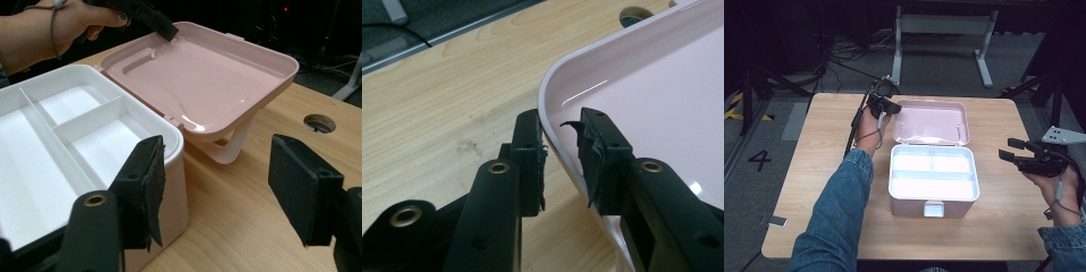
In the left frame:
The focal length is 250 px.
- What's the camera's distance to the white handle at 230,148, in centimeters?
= 28.0
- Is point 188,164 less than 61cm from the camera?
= yes
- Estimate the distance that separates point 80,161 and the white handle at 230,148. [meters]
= 0.156
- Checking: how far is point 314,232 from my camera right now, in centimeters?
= 7.0
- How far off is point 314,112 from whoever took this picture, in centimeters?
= 40.6
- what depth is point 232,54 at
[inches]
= 13.2
